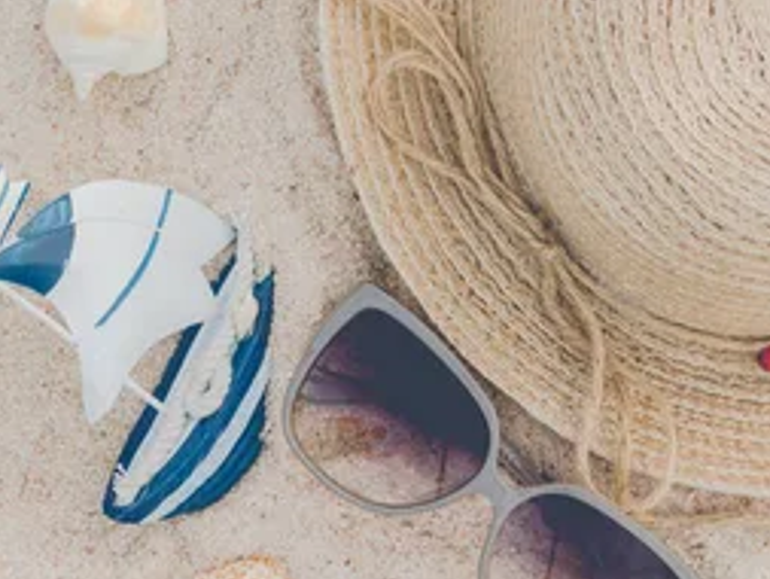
(1) Say the depth of the sunglasses frame.
Solution: ~71.5 centimeters
(2) What's the distance to the white seashell at [111, 7] from the camera position?
Solution: ~69.7 centimeters
(3) Give me the depth of the dark sunglass lens at [388, 415].
Solution: ~71.1 centimeters
(4) How far is the white seashell at [111, 7] to the toy sailboat at [132, 312]?
Solution: ~9.2 centimeters
(5) Tell me if the toy sailboat is nearer to the camera than 28 centimeters. Return a boolean.
Solution: false
(6) I want the one farther from the camera, the spot at [689, 99] or the sunglasses.
Solution: the sunglasses
